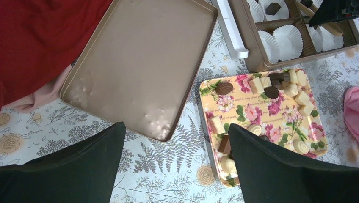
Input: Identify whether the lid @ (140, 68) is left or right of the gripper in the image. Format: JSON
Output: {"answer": "left"}
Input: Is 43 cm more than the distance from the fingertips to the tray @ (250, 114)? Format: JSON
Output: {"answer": true}
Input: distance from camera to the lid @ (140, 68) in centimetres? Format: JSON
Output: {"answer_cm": 35.0}
